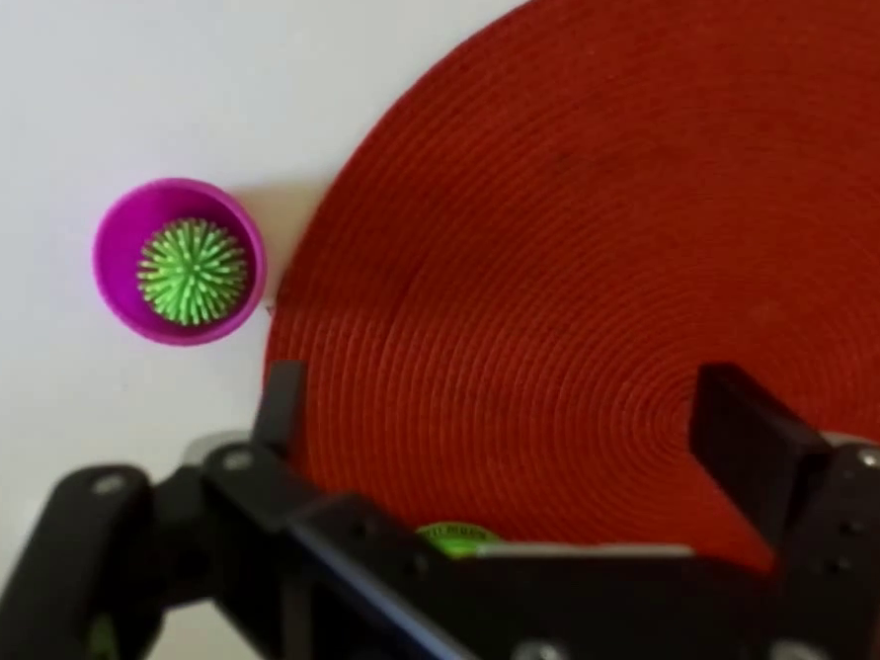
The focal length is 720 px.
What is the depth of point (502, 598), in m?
0.08
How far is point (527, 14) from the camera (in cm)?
26.4
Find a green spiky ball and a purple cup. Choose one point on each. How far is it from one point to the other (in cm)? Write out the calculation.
Green spiky ball: pixel (192, 271), depth ≈ 25.9 cm
Purple cup: pixel (174, 199), depth ≈ 25.9 cm
Offset in the image plane ≈ 2.7 cm
Depth offset = 25.9 - 25.9 = 0.0 cm
Straight-line distance = √(offset in the image plane² + depth offset²) = √(2.7² + 0.0²) = 2.7 cm
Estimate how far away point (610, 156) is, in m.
0.28
